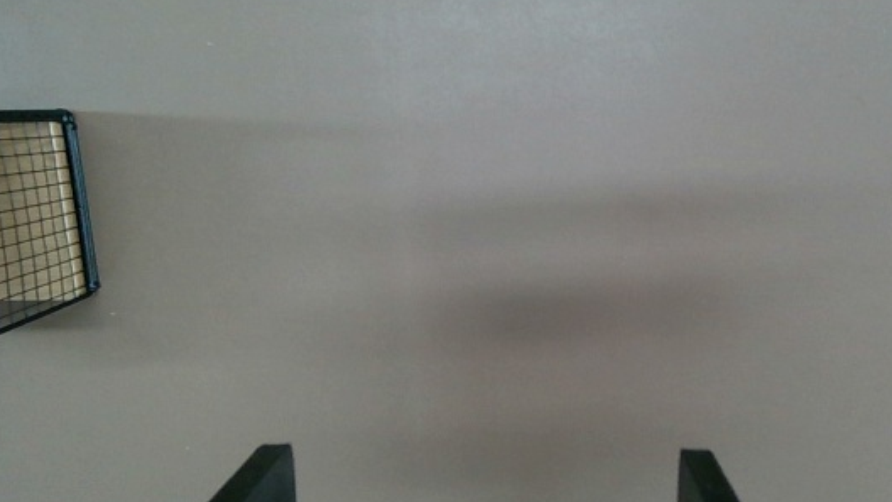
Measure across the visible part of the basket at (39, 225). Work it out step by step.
Actual size ~ 16.8 cm
Edges: (45, 110), (45, 315)
Apparent size = 315 - 110 = 205 px
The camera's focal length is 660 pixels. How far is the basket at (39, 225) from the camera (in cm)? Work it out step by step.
Distance from the camera = focal length * actual size / apparent size = 660 * 16.8 / 205 = 54.1 cm
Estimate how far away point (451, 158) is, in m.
0.537
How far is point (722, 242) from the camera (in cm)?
54.6
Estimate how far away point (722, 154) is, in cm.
53.2
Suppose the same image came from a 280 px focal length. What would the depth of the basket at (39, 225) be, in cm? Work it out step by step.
Distance from the camera = focal length * actual size / apparent size = 280 * 16.8 / 205 = 22.9 cm
